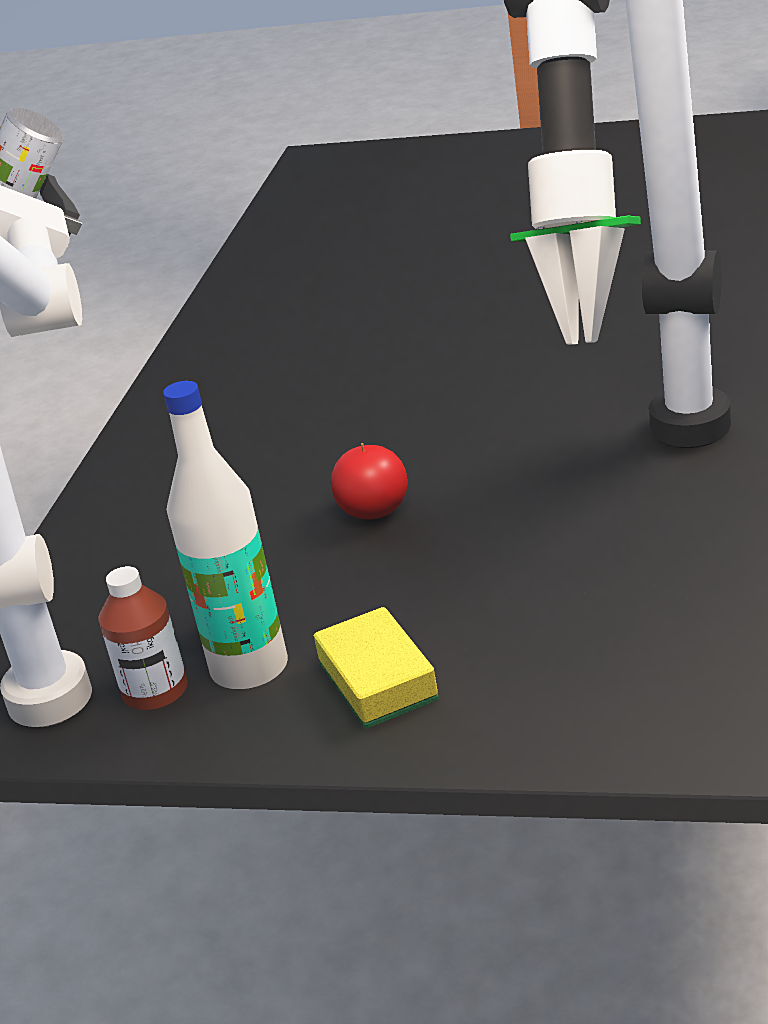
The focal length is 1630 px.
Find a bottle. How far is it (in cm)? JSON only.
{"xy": [141, 642], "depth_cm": 147.9}
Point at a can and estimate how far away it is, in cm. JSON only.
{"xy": [27, 150], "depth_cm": 176.0}
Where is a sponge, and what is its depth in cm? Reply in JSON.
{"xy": [376, 667], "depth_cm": 146.1}
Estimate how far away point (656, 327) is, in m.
2.01
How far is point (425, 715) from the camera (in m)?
1.45
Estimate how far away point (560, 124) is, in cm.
123.7
